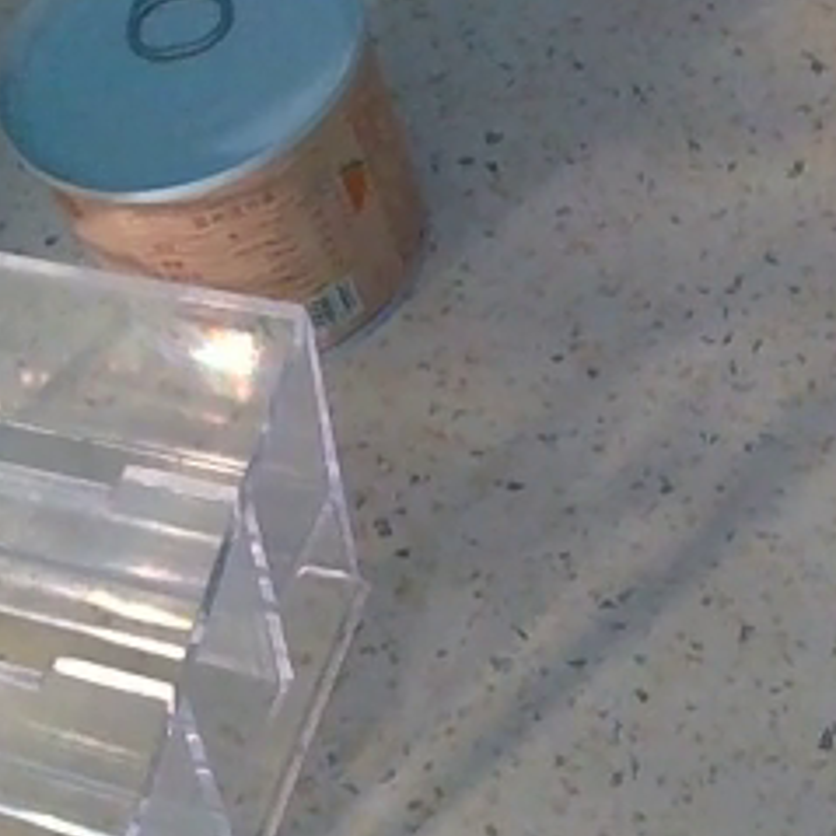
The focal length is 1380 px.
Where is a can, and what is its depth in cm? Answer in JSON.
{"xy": [194, 96], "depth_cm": 26.1}
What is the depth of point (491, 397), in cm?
29.2
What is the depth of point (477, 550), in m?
0.276
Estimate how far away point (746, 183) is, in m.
0.309
